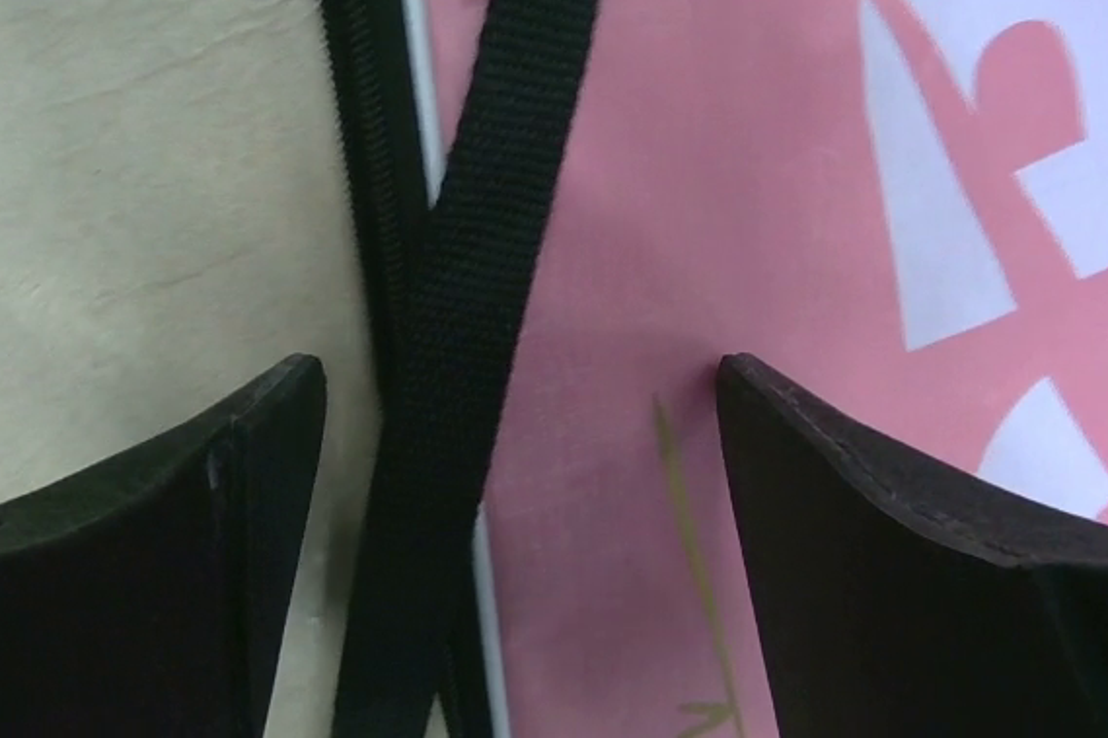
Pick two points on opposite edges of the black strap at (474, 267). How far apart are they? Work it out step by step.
Real size ≈ 1.8 cm
Endpoints: (423, 256), (529, 280)
Size in the image = √((529 − 423)² + (280 − 256)²) = 109 px
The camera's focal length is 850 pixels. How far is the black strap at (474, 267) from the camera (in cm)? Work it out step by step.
Depth = focal length × real size / size in the image = 850 × 1.8 / 109 = 14.0 cm
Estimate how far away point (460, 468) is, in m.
0.15
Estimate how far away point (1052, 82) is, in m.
0.15
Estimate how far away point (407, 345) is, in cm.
14.3
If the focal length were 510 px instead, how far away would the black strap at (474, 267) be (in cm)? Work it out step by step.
Depth = focal length × real size / size in the image = 510 × 1.8 / 109 = 8.4 cm
